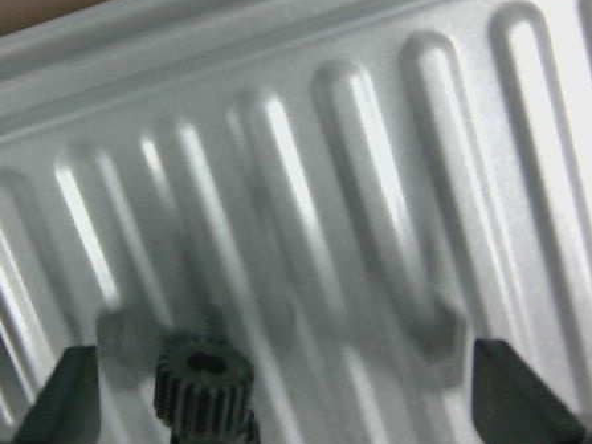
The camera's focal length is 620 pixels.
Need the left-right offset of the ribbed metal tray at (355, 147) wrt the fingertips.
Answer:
Right: 1.5 cm.
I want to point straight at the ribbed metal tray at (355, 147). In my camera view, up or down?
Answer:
Up.
